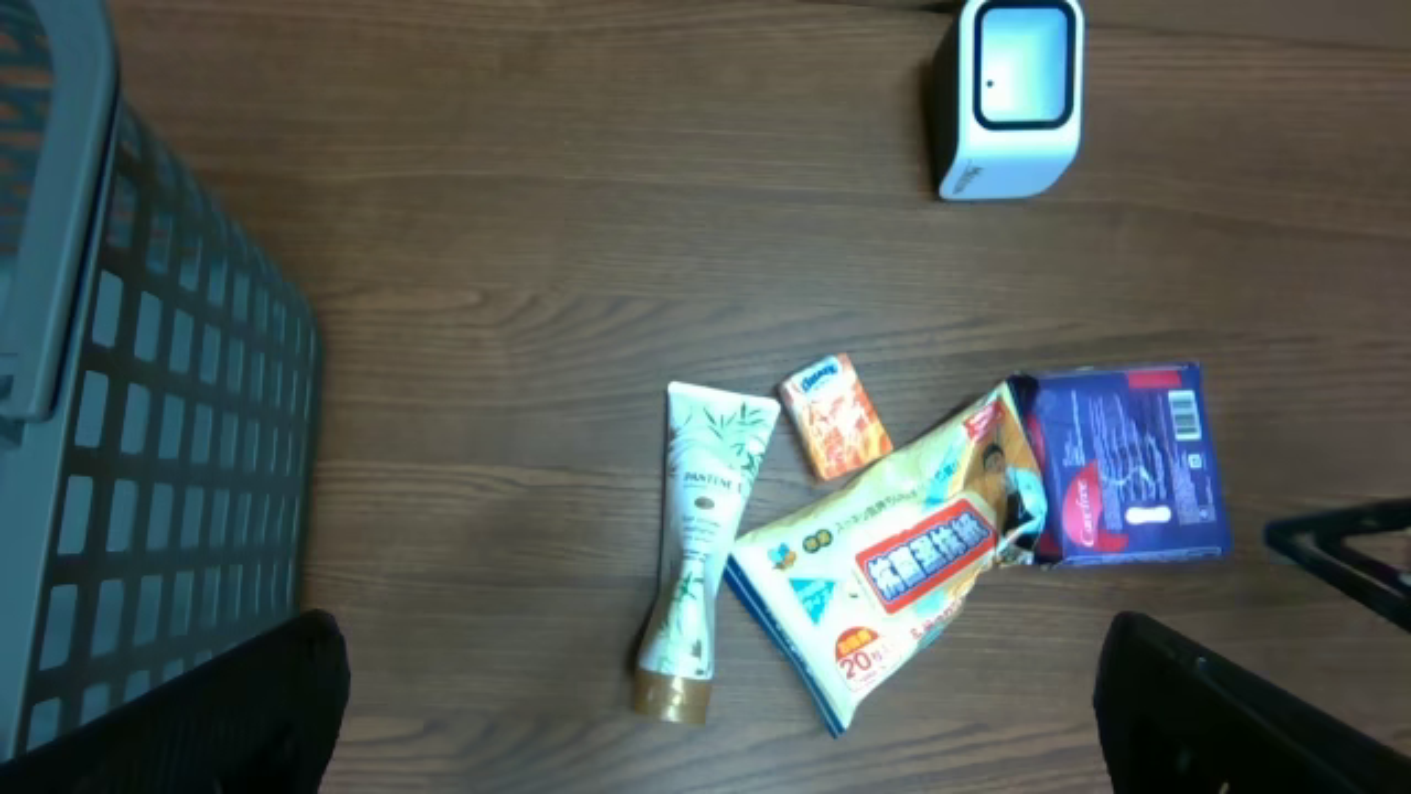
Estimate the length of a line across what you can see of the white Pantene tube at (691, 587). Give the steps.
Actual size: about 21.0 cm
Endpoints: (669, 720), (725, 392)
Size in the image = sqrt((725 - 669)^2 + (720 - 392)^2) = 333 px
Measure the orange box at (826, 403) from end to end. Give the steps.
Actual size: about 7.4 cm
Endpoints: (808, 367), (857, 465)
Size in the image = sqrt((857 - 808)^2 + (465 - 367)^2) = 110 px
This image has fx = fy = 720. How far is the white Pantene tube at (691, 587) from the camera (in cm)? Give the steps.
Distance = focal length * actual size / size in the image = 720 * 21.0 / 333 = 45.4 cm
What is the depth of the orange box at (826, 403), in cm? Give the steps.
Distance = focal length * actual size / size in the image = 720 * 7.4 / 110 = 48.4 cm
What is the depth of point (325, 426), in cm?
47.9
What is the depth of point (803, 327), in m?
0.520
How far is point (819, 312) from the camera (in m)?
0.523
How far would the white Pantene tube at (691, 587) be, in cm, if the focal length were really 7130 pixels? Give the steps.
Distance = focal length * actual size / size in the image = 7130 * 21.0 / 333 = 449.6 cm
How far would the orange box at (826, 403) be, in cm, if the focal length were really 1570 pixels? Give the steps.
Distance = focal length * actual size / size in the image = 1570 * 7.4 / 110 = 105.6 cm
